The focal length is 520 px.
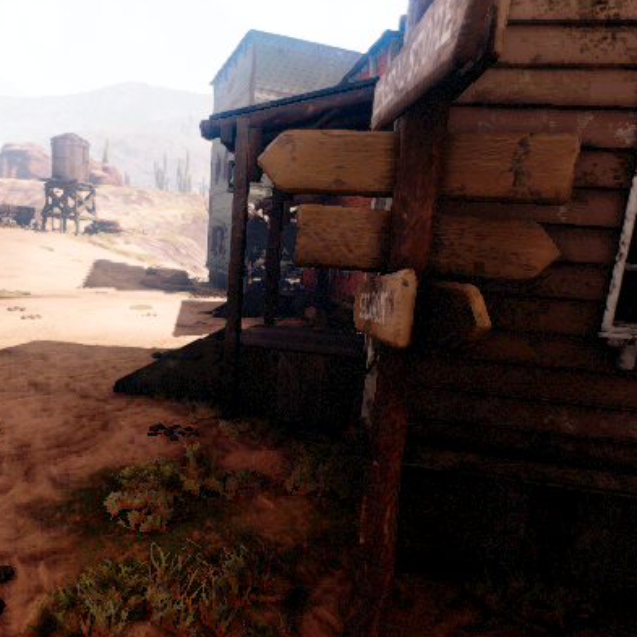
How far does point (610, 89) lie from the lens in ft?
10.4

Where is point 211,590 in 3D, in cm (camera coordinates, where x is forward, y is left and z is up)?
(296, 65, -165)

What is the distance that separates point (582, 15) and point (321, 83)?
23099 mm

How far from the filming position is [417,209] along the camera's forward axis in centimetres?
229

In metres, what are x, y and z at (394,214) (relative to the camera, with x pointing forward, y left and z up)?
(2.32, -0.32, 0.44)

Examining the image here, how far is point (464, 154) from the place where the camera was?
7.74ft

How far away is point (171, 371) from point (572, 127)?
573 cm

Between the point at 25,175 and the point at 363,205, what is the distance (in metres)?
62.6

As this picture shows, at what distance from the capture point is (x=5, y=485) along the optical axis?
431cm

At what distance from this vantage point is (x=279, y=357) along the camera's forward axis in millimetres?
6633

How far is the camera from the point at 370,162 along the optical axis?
2.44 meters

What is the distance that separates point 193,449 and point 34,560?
67.8 inches

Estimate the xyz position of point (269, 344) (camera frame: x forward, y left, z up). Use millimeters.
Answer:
(6871, 666, -364)

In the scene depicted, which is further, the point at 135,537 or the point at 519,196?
the point at 135,537

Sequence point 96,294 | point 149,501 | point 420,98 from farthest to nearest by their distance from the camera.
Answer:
point 96,294 → point 149,501 → point 420,98

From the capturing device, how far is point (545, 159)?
2.30m

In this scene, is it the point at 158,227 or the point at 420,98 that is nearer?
the point at 420,98

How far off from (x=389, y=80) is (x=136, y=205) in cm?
5293

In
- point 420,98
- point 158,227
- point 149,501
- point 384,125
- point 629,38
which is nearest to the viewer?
point 420,98

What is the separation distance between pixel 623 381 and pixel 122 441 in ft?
15.6

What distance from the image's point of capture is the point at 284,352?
21.7 feet

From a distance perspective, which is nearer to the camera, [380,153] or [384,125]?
[380,153]

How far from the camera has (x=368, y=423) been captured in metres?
3.50
